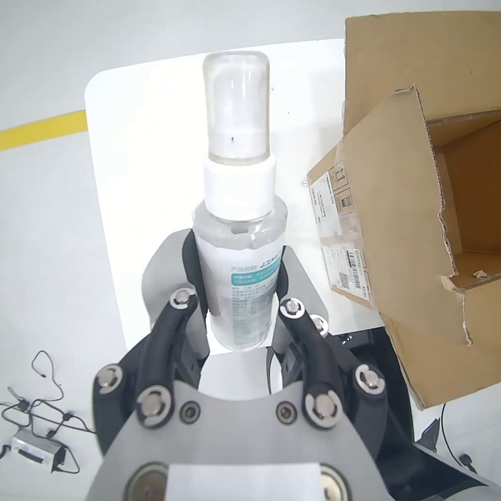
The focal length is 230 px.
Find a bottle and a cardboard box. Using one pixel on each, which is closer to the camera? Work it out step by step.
Bottle: at (241, 218), depth ≈ 8.9 cm
Cardboard box: at (433, 195), depth ≈ 17.5 cm
Compare the depths: 8.9 < 17.5
Closer to the camera: bottle
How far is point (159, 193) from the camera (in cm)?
43.9
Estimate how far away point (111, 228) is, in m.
0.44
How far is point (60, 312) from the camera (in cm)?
107.7
